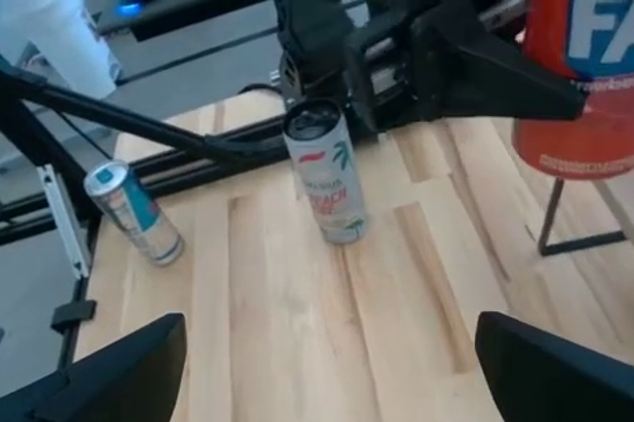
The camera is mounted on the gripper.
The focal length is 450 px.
Prompt: How do I get my jaws over to the red cylindrical Fanta can near (622, 46)? Need all three directions. No need to be exact. Answer in a sentence.
Response: The red cylindrical Fanta can near (622, 46) is 11 cm to the right, 7 cm up and 9 cm forward.

